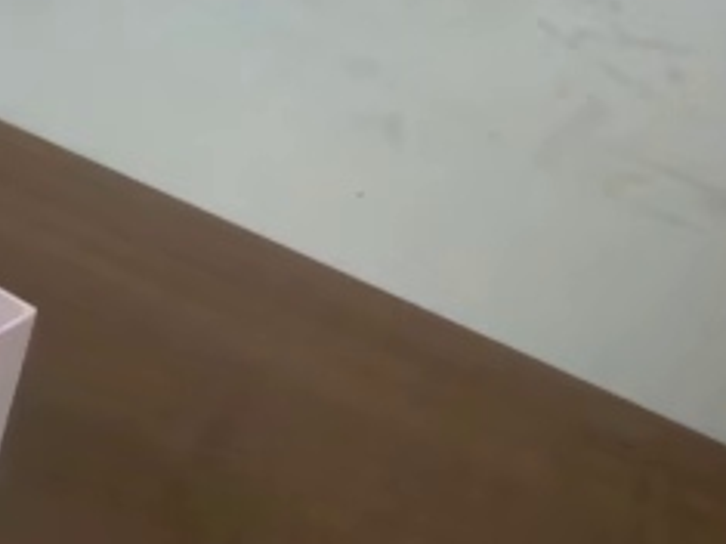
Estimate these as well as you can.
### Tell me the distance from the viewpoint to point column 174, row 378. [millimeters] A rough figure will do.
460

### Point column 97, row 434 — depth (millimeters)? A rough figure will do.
401

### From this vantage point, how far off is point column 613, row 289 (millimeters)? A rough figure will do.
625

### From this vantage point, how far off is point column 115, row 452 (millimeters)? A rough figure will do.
395

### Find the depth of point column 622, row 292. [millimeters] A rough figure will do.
624

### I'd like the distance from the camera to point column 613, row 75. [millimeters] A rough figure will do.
581

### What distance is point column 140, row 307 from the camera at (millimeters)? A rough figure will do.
506

